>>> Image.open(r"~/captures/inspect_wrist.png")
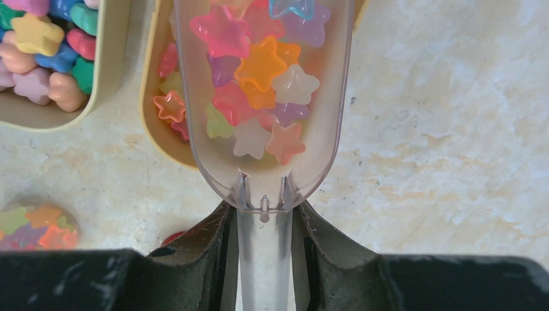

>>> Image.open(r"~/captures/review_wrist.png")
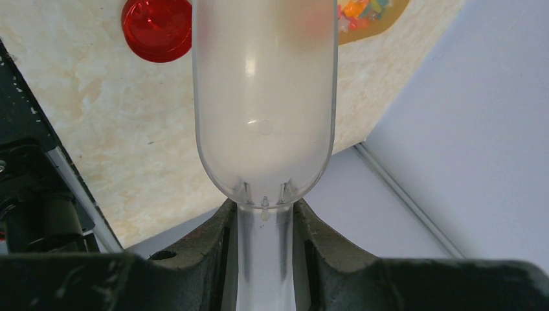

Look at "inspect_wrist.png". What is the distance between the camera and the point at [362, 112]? approx. 21.9 cm
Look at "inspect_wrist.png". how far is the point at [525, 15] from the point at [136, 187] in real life approx. 31.9 cm
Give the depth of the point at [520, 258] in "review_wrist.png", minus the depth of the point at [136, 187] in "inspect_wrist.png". 41.2 cm
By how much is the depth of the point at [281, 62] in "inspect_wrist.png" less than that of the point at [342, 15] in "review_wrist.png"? 25.1 cm
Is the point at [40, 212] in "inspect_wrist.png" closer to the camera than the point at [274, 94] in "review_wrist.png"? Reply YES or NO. NO
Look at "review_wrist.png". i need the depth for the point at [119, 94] approx. 28.1 cm
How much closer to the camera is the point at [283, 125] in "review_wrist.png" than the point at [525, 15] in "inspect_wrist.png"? 8.6 cm
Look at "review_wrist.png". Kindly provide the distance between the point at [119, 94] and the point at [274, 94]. approx. 23.8 cm
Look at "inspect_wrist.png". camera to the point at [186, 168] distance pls approx. 22.6 cm
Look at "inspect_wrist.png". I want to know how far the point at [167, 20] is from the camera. approx. 15.2 cm
